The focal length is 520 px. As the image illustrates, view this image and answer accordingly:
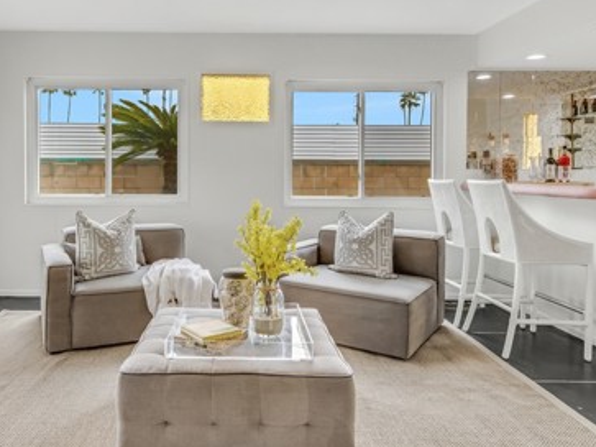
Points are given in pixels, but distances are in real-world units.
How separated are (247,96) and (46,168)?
202cm

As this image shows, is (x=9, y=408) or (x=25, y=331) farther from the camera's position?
(x=25, y=331)

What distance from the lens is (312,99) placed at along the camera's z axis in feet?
16.3

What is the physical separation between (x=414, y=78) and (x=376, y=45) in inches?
18.3

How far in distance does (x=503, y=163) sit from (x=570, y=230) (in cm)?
117

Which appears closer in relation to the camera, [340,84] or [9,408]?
[9,408]

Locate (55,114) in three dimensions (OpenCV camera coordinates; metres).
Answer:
(-2.32, -1.04, 4.65)

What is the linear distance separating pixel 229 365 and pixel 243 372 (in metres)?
0.07

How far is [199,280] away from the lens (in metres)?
3.45

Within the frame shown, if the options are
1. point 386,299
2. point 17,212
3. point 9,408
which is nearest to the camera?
point 9,408

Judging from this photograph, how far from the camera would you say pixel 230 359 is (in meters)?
2.13

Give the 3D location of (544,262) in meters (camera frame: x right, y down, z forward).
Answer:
(1.50, 0.22, 3.47)

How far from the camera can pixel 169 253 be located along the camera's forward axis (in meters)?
4.09

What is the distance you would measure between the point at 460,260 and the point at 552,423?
256 centimetres

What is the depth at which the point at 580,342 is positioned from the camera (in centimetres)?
392

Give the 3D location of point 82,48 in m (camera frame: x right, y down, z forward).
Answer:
(-1.99, -1.61, 4.50)

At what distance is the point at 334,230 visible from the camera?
13.7ft

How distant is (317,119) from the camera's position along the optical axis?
5.01 metres

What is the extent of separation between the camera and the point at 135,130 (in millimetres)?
4777

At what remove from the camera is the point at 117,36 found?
4.53 metres

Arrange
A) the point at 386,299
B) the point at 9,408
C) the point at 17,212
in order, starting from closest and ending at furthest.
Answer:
the point at 9,408 < the point at 386,299 < the point at 17,212

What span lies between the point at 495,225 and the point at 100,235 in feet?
8.81
